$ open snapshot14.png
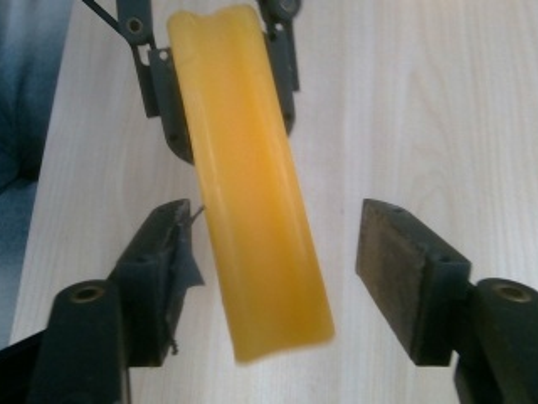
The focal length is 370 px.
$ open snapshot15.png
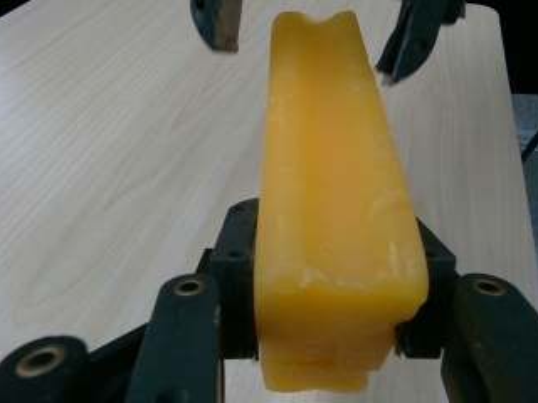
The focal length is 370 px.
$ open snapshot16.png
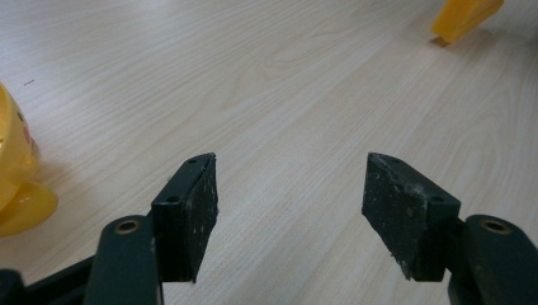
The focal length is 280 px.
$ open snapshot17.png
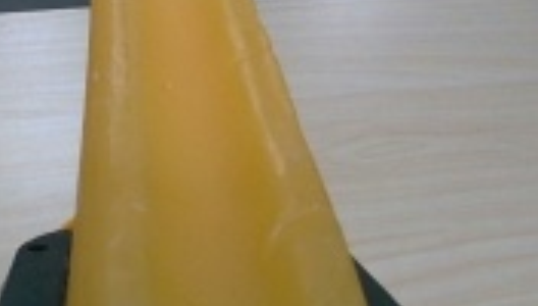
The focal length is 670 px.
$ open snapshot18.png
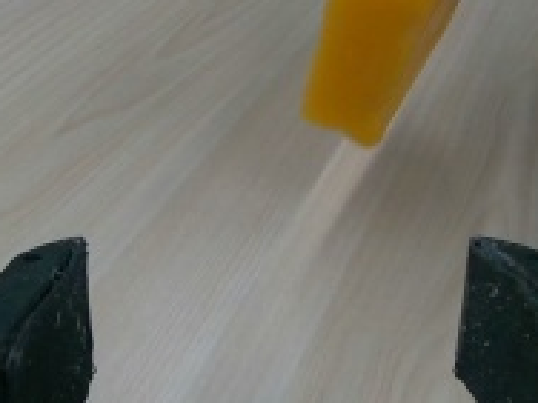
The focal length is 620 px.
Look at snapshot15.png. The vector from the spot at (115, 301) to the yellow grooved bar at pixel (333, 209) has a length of 174 mm.
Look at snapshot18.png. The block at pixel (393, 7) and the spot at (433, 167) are 135 mm apart.
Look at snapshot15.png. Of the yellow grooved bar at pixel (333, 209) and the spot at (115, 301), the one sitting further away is the spot at (115, 301).
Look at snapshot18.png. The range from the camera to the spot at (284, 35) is 386 mm.
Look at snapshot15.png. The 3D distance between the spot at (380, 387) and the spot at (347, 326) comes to 123 mm.
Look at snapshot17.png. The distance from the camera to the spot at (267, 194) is 84 mm.
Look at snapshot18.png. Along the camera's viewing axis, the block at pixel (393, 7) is 184 mm out.
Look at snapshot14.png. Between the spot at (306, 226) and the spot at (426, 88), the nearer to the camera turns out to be the spot at (306, 226).
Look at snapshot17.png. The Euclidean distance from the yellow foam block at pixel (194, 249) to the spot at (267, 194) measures 13 mm.
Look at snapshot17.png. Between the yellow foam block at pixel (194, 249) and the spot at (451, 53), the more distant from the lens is the spot at (451, 53).
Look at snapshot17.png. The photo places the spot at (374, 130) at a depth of 353 mm.
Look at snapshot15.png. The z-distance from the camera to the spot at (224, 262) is 72 mm.
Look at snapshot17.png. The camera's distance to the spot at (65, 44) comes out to 377 mm.
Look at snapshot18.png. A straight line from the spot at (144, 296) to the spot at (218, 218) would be 51 mm long.
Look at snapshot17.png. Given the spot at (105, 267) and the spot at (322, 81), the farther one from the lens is the spot at (322, 81).
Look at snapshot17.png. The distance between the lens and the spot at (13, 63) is 355 mm.
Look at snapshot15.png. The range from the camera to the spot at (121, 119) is 313 mm.
